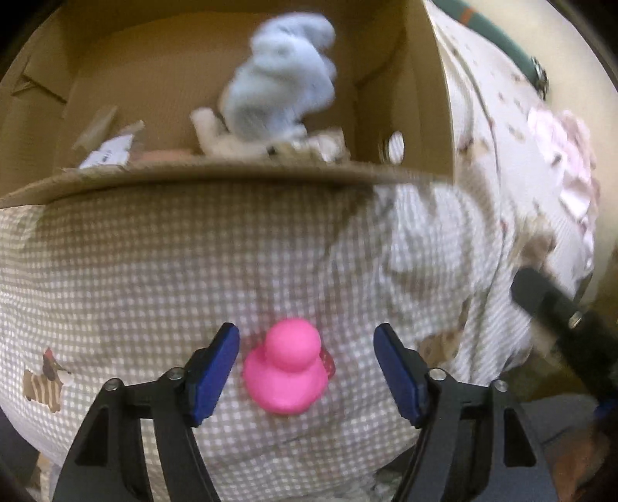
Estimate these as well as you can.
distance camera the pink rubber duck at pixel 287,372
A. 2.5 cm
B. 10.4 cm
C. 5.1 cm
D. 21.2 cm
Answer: B
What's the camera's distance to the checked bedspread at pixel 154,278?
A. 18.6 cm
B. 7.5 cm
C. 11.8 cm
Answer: C
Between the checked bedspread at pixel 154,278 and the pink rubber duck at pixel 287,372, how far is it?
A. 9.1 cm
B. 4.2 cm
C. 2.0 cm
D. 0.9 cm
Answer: A
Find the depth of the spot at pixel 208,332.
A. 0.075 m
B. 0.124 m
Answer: B
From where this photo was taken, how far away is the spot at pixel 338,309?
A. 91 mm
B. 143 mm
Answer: B
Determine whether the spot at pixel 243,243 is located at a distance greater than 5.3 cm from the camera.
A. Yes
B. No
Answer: A
